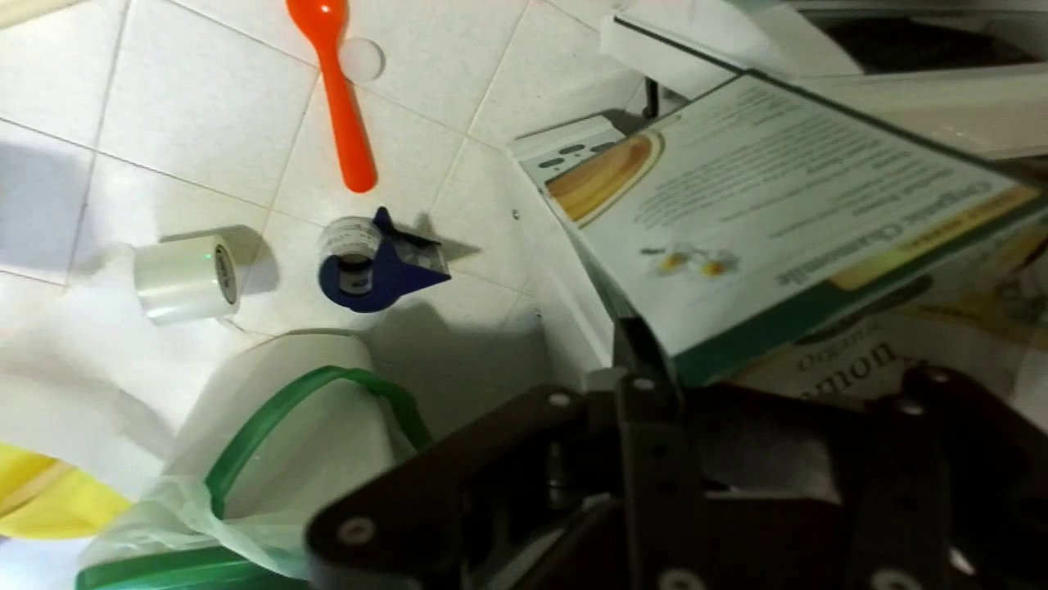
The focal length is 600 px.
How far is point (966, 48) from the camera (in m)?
0.431
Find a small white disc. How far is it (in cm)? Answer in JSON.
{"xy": [366, 59], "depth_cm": 40.1}
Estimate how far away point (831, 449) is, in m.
0.110
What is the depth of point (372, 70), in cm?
40.6
